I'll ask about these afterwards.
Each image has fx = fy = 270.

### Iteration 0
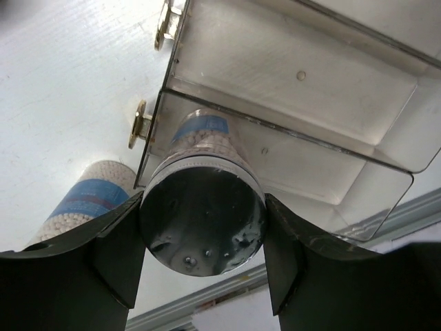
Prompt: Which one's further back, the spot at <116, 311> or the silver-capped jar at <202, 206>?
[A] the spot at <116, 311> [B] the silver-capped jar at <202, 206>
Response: [B]

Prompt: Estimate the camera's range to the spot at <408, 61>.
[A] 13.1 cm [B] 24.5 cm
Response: [B]


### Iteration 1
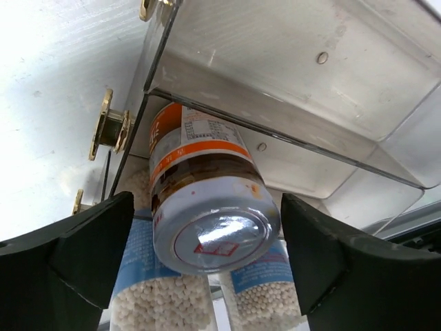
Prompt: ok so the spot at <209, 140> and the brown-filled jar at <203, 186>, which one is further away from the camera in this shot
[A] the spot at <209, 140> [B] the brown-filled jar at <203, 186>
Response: [A]

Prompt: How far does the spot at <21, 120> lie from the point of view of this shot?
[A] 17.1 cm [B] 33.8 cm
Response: [A]

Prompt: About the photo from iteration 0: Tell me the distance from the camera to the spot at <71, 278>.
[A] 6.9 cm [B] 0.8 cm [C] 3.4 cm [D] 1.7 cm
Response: [A]

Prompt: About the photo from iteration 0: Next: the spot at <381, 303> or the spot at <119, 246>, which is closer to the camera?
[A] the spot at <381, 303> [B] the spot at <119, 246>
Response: [A]

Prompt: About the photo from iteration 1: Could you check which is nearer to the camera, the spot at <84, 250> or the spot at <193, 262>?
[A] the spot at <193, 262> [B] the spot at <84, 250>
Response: [B]

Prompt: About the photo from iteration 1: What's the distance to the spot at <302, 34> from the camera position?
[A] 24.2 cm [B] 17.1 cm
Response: [B]

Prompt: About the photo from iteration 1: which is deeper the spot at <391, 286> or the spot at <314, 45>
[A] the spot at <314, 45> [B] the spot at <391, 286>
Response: [A]

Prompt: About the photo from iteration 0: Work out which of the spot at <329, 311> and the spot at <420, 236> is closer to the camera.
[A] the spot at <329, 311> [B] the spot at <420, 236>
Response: [A]

